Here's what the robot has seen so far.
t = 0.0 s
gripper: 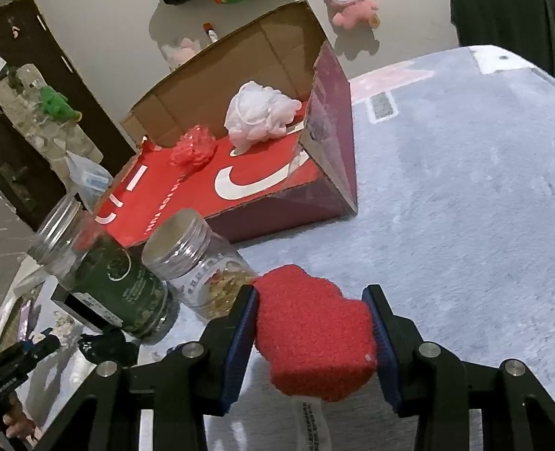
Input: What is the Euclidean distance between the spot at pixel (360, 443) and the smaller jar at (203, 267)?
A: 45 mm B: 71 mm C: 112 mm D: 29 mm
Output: C
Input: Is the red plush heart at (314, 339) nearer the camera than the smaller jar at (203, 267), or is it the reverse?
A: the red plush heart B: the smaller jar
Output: A
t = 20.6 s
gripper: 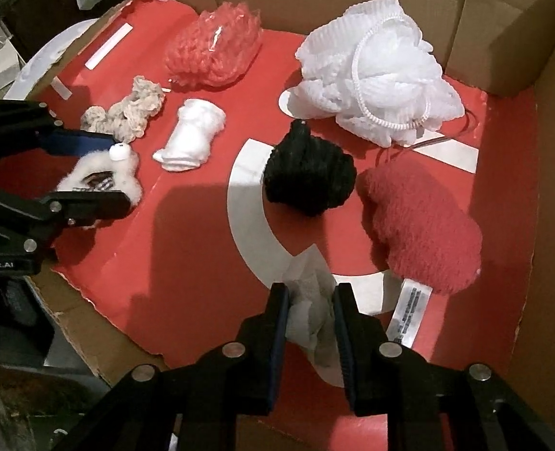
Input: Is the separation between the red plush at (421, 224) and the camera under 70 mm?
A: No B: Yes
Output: A
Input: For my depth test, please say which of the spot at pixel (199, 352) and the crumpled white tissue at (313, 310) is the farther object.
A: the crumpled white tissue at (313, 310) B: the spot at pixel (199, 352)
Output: B
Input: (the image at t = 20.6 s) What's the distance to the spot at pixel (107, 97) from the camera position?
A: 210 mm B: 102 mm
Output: A
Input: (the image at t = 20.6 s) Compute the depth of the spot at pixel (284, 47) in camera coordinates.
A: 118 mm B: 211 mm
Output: B
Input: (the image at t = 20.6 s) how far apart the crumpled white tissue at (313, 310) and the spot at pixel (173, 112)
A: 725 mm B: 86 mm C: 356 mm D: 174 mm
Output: D
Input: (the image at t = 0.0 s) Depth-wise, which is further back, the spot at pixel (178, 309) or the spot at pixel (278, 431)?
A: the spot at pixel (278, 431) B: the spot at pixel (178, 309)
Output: B
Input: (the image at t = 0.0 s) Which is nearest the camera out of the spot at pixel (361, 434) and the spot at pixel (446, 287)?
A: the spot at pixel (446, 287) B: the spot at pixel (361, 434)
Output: B
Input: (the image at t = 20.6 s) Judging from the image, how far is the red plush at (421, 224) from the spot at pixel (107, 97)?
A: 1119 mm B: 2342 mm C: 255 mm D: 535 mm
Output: C
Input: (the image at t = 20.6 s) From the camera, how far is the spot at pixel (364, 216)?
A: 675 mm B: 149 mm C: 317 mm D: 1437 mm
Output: B
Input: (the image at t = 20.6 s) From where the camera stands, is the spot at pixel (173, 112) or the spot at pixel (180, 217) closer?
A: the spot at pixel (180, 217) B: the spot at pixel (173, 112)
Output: A
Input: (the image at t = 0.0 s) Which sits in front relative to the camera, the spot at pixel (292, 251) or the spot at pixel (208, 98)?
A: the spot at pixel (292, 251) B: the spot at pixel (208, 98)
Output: A
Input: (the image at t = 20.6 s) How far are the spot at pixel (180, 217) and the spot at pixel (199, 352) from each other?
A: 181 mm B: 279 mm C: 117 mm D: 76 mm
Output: D
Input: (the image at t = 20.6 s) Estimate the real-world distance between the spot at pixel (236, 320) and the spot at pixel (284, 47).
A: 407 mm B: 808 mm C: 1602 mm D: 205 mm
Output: D
